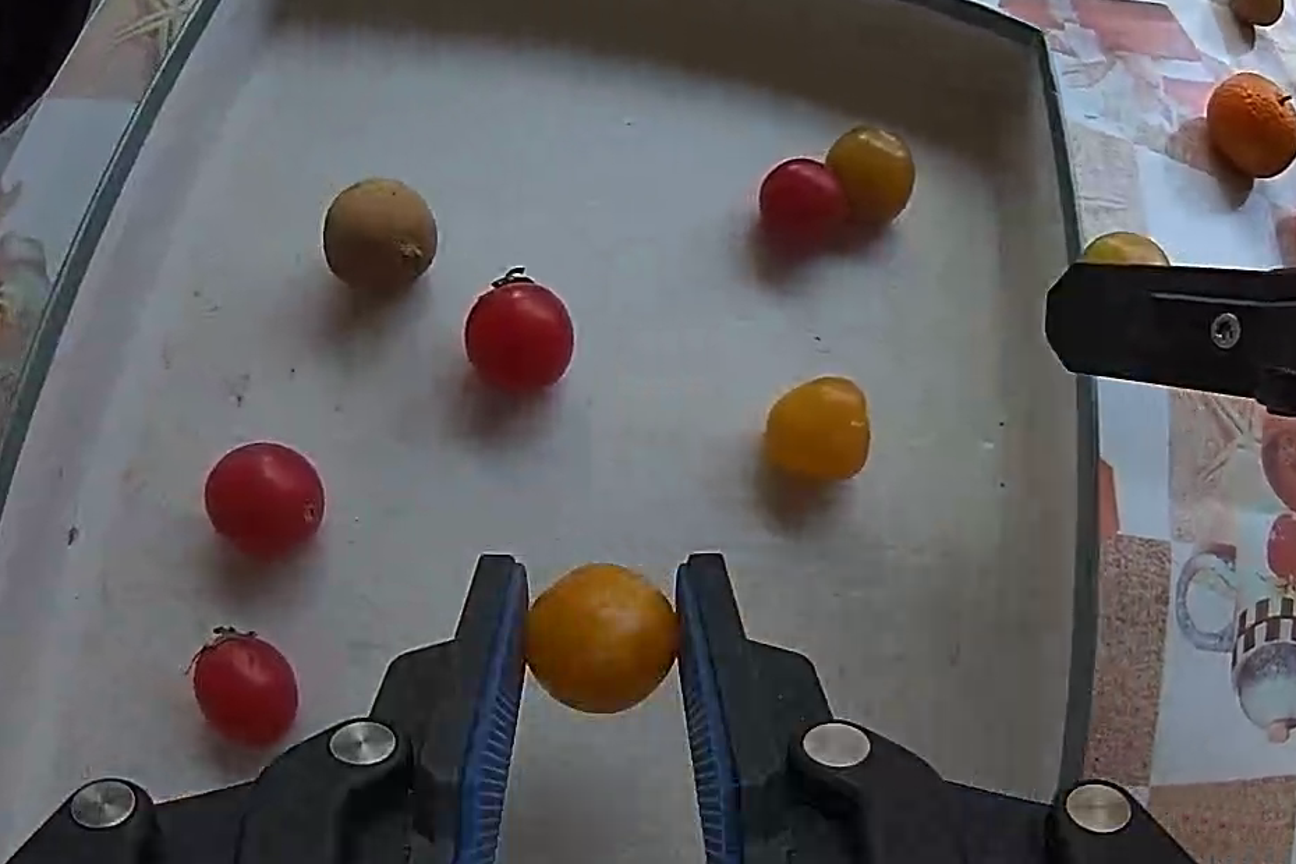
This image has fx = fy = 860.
Question: Width of the yellow-orange tomato at (x=597, y=629) please.
Answer: I'd put it at 21 mm.

Question: Find the real distance, not the image one, between the yellow-orange tomato at (x=597, y=629) and the yellow cherry tomato at (x=814, y=428).
Answer: Close to 73 mm.

Question: Does the brown round fruit at (x=381, y=233) stretch wider than 50 mm?
Answer: No

Question: Planning a pinch grasp on the yellow cherry tomato at (x=814, y=428): how wide is it?
Answer: 21 mm or so.

Question: How far is the brown round fruit at (x=381, y=233) from where the picture was taken?
Answer: Depth: 164 mm.

Question: Need to know the nearer one: the yellow-orange tomato at (x=597, y=629) or the yellow cherry tomato at (x=814, y=428).
Answer: The yellow-orange tomato is nearer.

